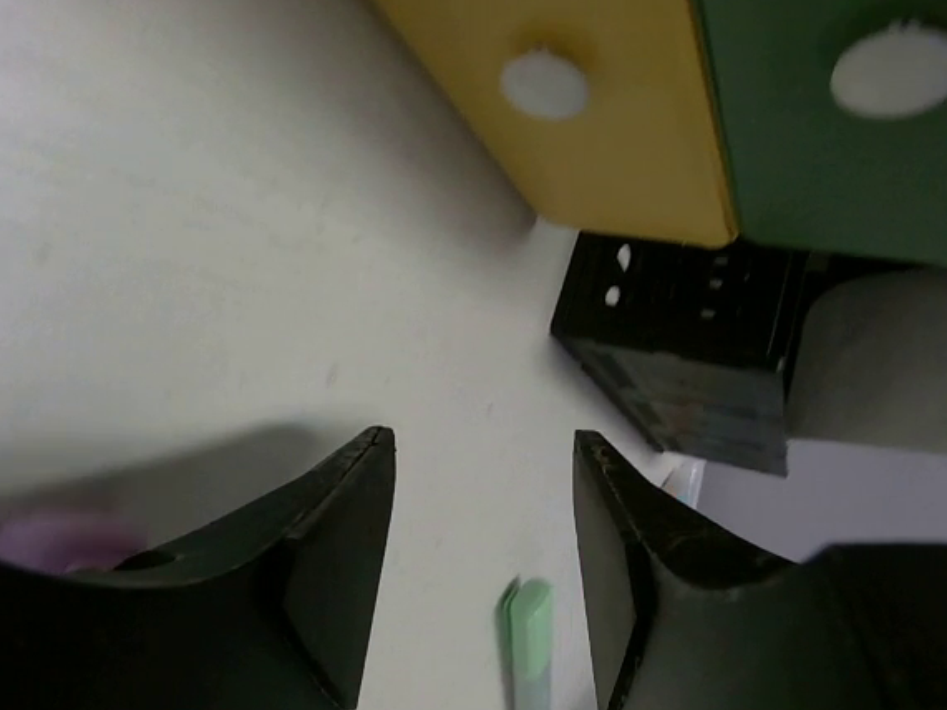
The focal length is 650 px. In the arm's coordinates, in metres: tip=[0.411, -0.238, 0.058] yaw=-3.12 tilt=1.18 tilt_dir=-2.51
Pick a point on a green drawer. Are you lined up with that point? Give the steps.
Green drawer: pixel (932, 188)
Going straight down, the gripper lands at: (330, 408)
Gap right in the image ~ 0.072 m
Gap up in the image ~ 0.055 m
Image right, in the arm's axes = (cos(yaw), sin(yaw)) = (cos(-3.12), sin(-3.12)) = (-1.000, -0.022)
Image up, in the arm's axes = (-sin(yaw), cos(yaw)) = (0.022, -1.000)
Move = gap right * image right + gap up * image up = 0.072 * (-1.000, -0.022) + 0.055 * (0.022, -1.000) = (-0.071, -0.057) m
Target = tip + move = (0.411, -0.238) + (-0.071, -0.057) = (0.340, -0.295) m
Distance to move = sqrt((-0.071)**2 + (-0.057)**2) = 0.091 m
Lined up (within 0.02 m)? 0.091 >= 0.02, so no
